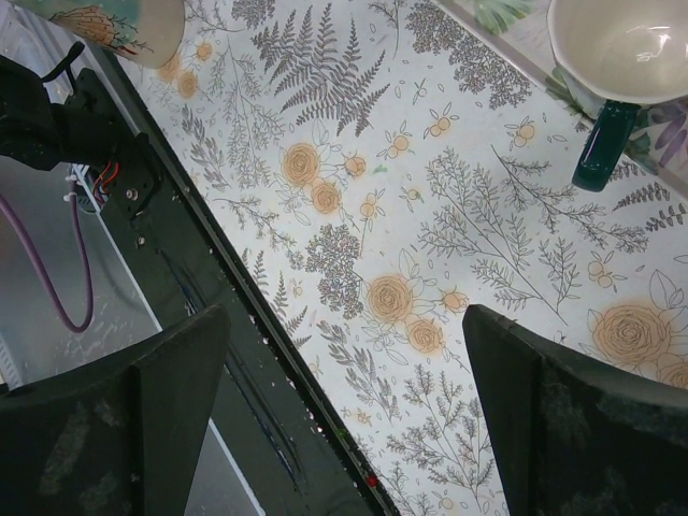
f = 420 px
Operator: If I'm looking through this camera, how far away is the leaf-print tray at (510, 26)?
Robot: 11 in
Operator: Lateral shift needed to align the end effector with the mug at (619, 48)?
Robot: right: 7 in
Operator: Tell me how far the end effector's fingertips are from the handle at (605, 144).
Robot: 6 in
